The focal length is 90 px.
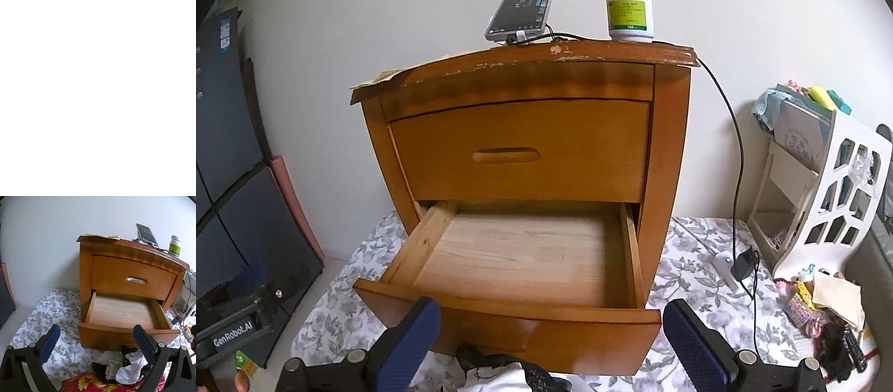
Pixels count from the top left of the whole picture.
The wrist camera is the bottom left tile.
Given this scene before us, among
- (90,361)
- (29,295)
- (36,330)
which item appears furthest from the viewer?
(29,295)

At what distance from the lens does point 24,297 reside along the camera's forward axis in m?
1.063

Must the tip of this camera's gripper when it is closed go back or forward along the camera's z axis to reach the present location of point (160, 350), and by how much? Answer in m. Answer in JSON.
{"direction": "back", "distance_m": 0.072}

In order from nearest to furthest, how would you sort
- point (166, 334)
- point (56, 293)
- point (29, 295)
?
point (166, 334)
point (56, 293)
point (29, 295)

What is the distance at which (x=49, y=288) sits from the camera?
906 millimetres

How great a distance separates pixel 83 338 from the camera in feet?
0.906

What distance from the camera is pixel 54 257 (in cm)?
71.8

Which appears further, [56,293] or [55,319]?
[56,293]

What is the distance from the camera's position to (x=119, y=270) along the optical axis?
34.2 cm

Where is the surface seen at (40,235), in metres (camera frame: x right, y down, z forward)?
(-0.517, -0.547, 0.596)

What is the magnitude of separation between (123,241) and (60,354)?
0.563 meters

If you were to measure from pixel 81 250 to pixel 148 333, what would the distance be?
35.8 cm

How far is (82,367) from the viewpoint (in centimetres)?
33.4

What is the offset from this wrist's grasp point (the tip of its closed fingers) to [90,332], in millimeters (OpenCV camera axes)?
(-19, 69, 124)

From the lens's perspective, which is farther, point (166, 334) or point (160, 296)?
point (160, 296)

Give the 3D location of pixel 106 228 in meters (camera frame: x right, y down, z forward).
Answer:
(0.060, -0.475, 0.545)

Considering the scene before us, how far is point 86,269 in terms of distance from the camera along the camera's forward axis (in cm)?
35.0

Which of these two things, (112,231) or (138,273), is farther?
(112,231)

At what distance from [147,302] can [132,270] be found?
29.2 centimetres

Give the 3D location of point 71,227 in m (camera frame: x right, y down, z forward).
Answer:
(-0.203, -0.522, 0.559)

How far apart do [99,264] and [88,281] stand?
0.274ft

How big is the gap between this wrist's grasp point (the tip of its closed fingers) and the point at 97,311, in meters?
0.305

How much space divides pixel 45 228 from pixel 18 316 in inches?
49.22

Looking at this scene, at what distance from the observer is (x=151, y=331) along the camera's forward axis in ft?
0.775

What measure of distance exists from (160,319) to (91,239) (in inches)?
18.24

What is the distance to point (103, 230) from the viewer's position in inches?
21.88

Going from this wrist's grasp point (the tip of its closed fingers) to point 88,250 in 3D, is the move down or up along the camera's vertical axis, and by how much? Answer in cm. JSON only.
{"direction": "up", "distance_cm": 19.9}
